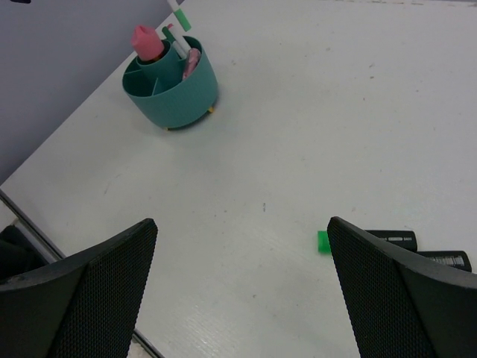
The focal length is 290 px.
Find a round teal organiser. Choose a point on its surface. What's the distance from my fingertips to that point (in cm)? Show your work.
Where the fingertips would meet: at (241, 218), depth ≈ 14.9 cm
Round teal organiser: at (173, 102), depth ≈ 45.6 cm
Ahead = object depth - fingertip depth = 45.6 - 14.9 = 30.7 cm
Right of the fingertips ≈ -10.9 cm
Down from the fingertips ≈ -14.4 cm
Total distance = √(ahead² + right² + down²) = √(30.7² + (-10.9)² + (-14.4)²) = 35.6 cm
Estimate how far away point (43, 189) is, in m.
0.554
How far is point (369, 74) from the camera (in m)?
0.464
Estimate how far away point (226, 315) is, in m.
0.340
